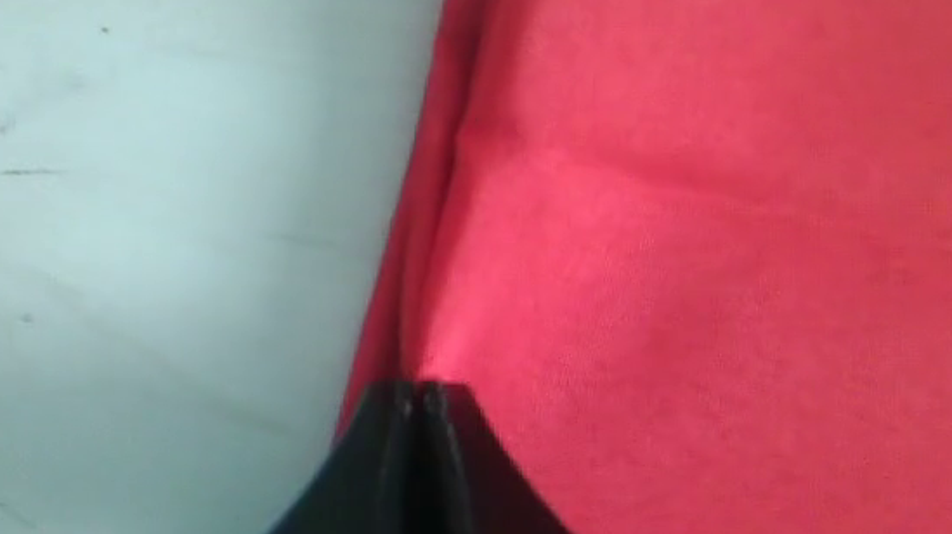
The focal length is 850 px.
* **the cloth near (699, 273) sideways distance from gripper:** Right 4.4 cm
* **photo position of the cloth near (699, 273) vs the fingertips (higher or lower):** Higher
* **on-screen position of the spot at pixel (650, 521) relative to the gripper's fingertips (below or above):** Below
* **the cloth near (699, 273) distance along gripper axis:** 2.5 cm
